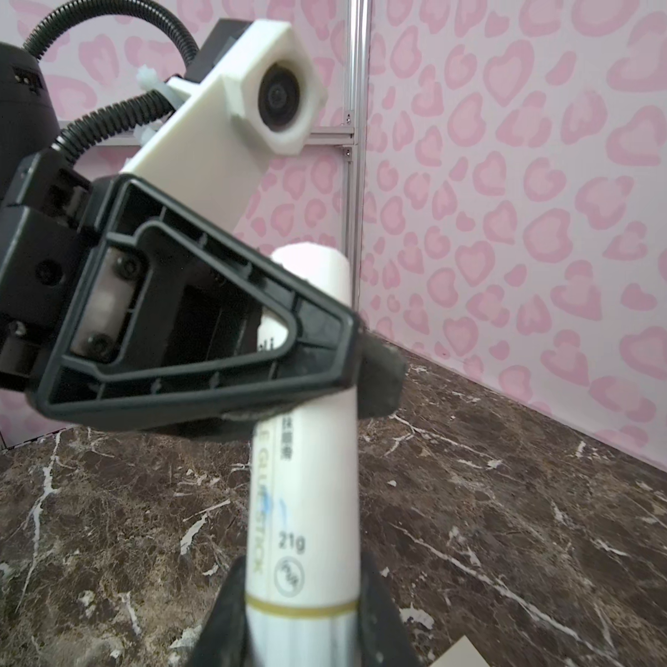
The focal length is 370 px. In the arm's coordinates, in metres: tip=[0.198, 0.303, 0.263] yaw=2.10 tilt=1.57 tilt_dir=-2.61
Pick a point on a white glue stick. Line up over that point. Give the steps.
White glue stick: at (304, 520)
Going straight down, the gripper lands at: (293, 548)
Gap right in the picture ≈ 0.003 m
Gap up in the picture ≈ -0.011 m (measured parallel to the ground, though from here the point appears above the landing spot)
Picture right, in the arm's axes = (cos(yaw), sin(yaw)) = (cos(2.10), sin(2.10)) = (-0.505, 0.863)
Picture up, in the arm's axes = (-sin(yaw), cos(yaw)) = (-0.863, -0.505)
Move = gap right × picture right + gap up × picture up = 0.003 × (-0.505, 0.863) + (-0.011) × (-0.863, -0.505) = (0.008, 0.008) m
Target = tip + move = (0.198, 0.303) + (0.008, 0.008) = (0.206, 0.311) m
Distance to move = √(0.008² + 0.008²) = 0.011 m
Already lined up (within 0.02 m)? 0.011 < 0.02, so yes
